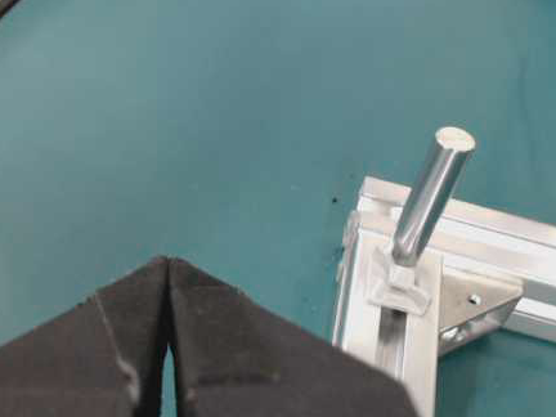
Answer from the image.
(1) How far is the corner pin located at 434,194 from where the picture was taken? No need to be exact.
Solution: Approximately 26 centimetres.
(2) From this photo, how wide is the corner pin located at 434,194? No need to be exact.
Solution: 1 centimetre wide.
